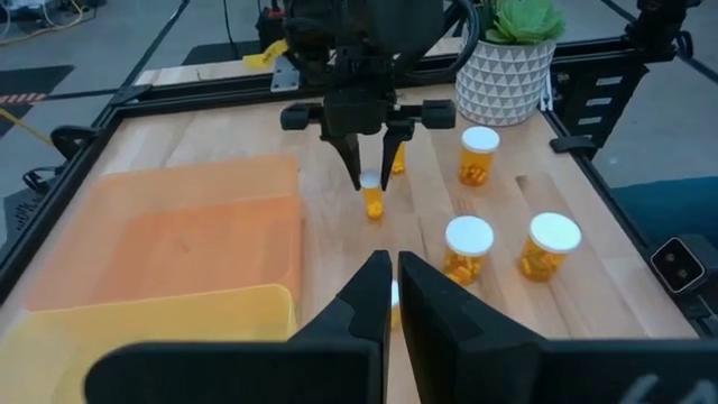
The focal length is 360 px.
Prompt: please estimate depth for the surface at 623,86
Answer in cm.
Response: 66.6 cm

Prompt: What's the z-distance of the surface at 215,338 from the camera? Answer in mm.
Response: 362 mm

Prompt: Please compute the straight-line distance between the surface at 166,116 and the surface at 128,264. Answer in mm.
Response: 320 mm

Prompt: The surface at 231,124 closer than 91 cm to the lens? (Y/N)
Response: Y

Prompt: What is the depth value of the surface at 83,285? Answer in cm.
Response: 39.9 cm

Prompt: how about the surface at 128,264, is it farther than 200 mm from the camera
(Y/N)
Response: Y

